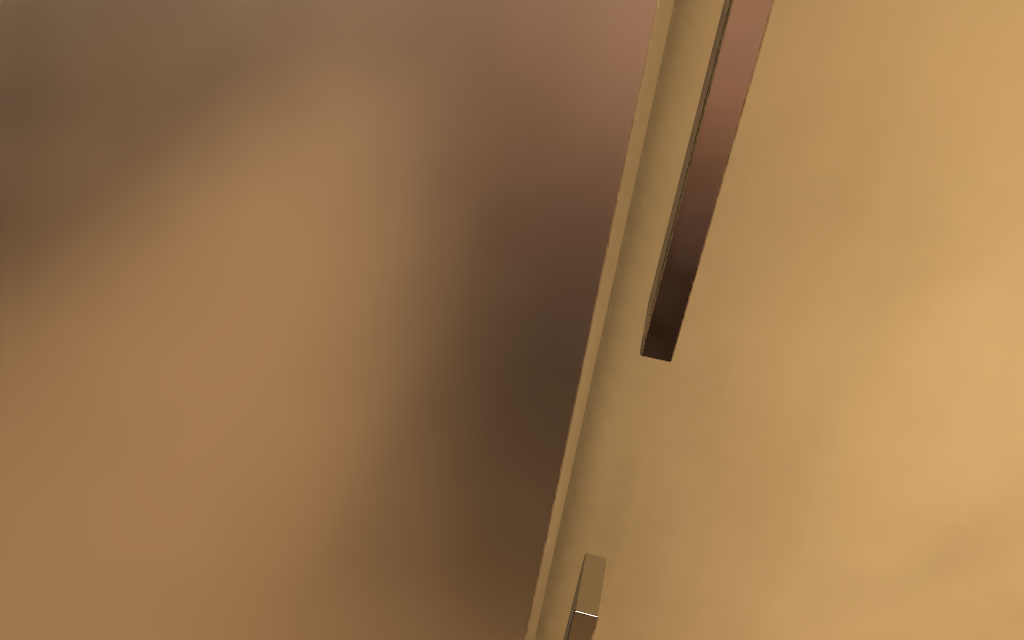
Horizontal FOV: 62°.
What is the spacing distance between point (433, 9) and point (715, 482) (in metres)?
1.04

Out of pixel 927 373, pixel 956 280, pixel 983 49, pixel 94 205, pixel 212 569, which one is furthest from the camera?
pixel 927 373

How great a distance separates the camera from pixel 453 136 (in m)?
0.41

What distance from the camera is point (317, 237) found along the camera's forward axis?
0.46 meters

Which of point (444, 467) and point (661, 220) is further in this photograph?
point (661, 220)

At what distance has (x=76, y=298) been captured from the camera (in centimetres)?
52.3

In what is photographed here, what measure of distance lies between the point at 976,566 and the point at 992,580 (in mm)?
37

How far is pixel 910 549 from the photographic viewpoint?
4.173 ft

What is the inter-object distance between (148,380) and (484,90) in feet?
1.00

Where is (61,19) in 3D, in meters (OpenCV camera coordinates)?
(-0.221, -0.148, 0.420)

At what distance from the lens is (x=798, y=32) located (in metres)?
0.91

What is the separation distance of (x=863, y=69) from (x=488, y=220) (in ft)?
2.17

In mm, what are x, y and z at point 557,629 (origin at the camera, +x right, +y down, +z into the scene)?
(83, 564, 1558)

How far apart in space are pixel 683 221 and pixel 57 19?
0.33 meters

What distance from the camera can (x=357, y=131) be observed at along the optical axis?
16.48 inches

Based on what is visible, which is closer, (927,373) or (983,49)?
(983,49)

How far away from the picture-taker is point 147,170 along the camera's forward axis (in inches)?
18.07

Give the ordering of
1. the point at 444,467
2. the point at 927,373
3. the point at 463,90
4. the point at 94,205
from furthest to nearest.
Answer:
the point at 927,373
the point at 444,467
the point at 94,205
the point at 463,90

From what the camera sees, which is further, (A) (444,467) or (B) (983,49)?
(B) (983,49)

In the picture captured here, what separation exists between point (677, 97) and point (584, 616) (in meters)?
0.59

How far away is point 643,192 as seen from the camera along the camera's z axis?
3.453ft

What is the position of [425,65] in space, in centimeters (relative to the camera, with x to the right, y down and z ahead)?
(-4.0, -11.7, 39.3)

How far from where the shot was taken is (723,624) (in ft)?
4.77
